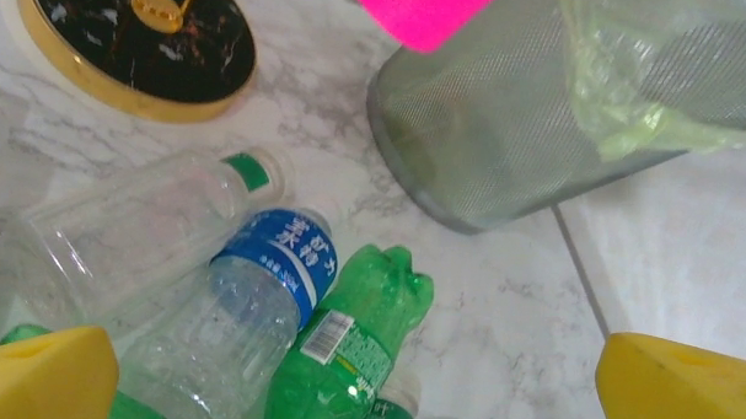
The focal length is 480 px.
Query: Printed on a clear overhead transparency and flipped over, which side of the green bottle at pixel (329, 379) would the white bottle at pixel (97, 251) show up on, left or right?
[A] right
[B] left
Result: A
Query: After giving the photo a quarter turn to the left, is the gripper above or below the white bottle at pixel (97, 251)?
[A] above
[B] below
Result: A
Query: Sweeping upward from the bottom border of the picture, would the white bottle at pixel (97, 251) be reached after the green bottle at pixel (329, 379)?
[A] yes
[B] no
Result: A
